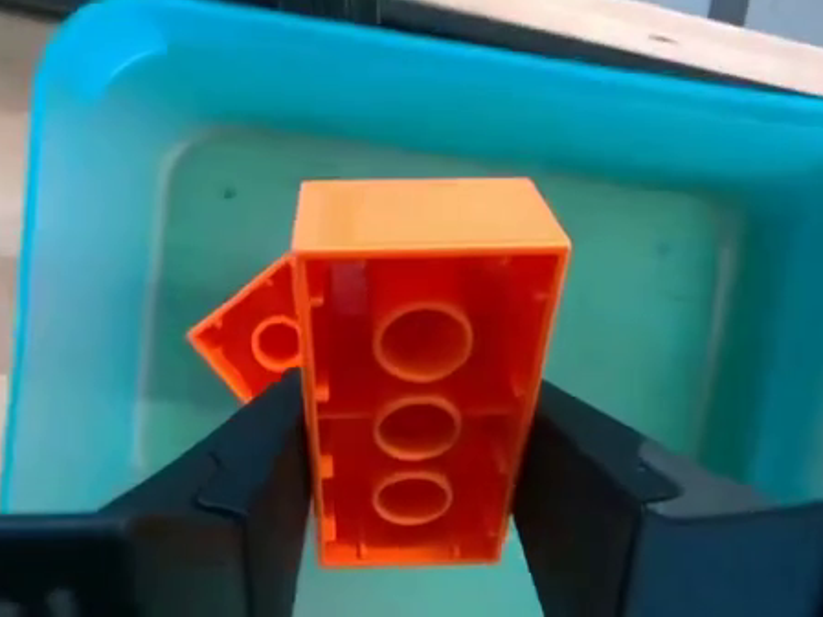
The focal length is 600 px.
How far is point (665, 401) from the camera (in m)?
0.185
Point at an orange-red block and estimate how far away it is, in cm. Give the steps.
Pixel: (419, 397)
Opposite edges: (306, 374), (541, 369)
Size in the image = √((541 - 306)² + (374 - 369)²) = 235 px
Physical size ≈ 3.0 cm
Distance = focal length · physical size / size in the image = 600 · 3.0 / 235 = 7.7 cm
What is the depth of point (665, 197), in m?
0.180
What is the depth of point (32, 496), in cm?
11.0
